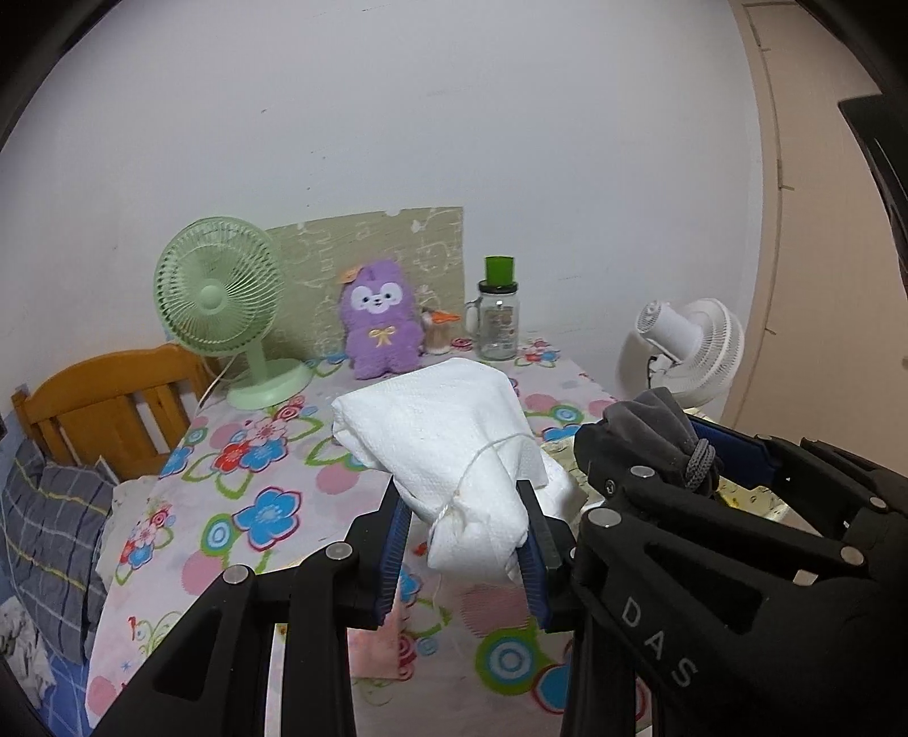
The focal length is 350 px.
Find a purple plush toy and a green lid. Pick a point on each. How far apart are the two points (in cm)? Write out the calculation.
Purple plush toy: at (376, 303), depth ≈ 58.8 cm
Green lid: at (499, 267), depth ≈ 57.1 cm
Difference in the image plane ≈ 22.3 cm
Depth difference = 58.8 - 57.1 = 1.7 cm
Straight-line distance = sqrt(difference in the image plane^2 + depth difference^2) = sqrt(22.3^2 + 1.7^2) = 22.4 cm
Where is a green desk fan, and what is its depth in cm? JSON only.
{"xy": [219, 280], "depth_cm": 38.0}
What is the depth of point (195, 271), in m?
0.360
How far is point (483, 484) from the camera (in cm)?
9.3
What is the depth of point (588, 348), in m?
0.859
